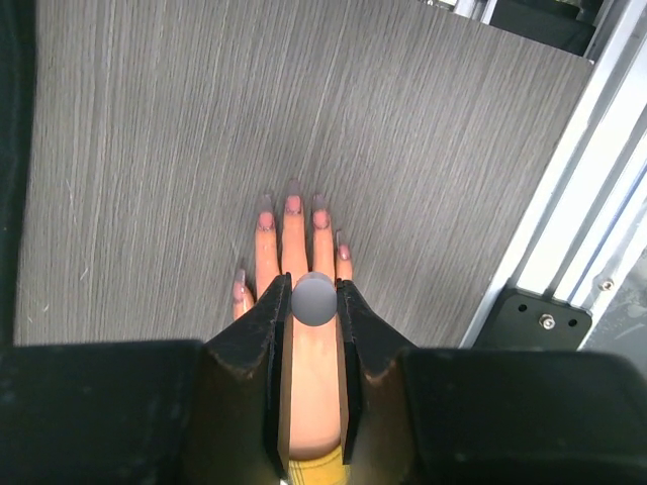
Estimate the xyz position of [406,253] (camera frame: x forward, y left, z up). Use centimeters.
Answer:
(28.3, -5.8, -0.8)

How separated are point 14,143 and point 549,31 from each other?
13.93 inches

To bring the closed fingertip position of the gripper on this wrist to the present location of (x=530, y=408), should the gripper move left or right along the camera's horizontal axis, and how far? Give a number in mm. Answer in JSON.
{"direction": "right", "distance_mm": 19}

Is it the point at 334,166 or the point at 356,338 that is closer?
the point at 356,338

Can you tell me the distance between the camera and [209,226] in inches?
11.20

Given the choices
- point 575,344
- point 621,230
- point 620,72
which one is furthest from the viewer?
point 575,344

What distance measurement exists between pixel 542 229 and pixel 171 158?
0.855 feet

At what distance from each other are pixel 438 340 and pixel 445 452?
0.293 metres

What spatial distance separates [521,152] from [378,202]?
9.8 centimetres

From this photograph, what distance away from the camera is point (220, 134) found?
10.37 inches

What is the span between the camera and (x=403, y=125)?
25.5 cm

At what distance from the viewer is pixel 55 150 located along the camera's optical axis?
272 millimetres

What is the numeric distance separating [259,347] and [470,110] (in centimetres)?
22.5

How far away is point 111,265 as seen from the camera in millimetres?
297

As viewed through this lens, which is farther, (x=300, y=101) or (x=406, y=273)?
(x=406, y=273)

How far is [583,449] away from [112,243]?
1.039ft

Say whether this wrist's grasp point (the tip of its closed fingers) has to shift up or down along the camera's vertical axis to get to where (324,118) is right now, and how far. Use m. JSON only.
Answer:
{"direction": "up", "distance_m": 0.098}

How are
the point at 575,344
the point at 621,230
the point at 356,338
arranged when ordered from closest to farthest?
the point at 356,338, the point at 621,230, the point at 575,344

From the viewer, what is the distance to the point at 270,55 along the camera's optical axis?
246 mm

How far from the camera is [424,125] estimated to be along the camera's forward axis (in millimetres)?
255

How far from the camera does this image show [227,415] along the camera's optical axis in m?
0.049

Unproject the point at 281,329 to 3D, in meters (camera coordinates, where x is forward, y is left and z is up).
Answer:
(0.096, 0.011, -0.021)

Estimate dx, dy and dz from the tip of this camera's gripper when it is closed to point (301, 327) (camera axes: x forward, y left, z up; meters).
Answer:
(0.126, 0.013, -0.042)

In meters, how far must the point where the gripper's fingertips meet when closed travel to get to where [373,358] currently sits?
0.074

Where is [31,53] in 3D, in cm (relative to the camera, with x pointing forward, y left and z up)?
(24.6, 18.4, 11.9)

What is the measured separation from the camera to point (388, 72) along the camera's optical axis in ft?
0.806
